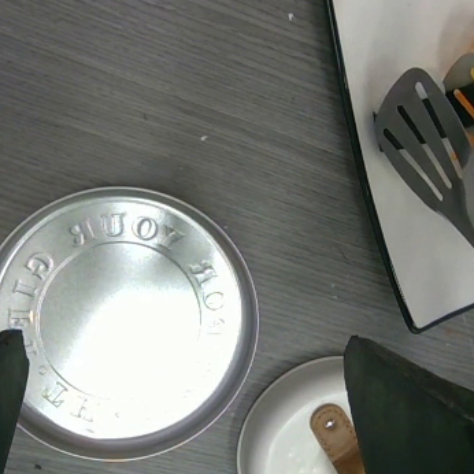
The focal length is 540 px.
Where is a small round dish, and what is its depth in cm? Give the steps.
Position in the image: (126, 291)
Endpoints: (57, 202), (183, 442)
Apparent size = √((183 - 57)² + (442 - 202)²) = 271 px
Actual size ≈ 14.1 cm
Distance = focal length × actual size / apparent size = 540 × 14.1 / 271 = 28.1 cm
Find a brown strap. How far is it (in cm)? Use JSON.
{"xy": [333, 430], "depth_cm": 27.5}
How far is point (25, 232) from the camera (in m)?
0.26
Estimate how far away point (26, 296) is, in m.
0.26
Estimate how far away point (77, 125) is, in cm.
25.5
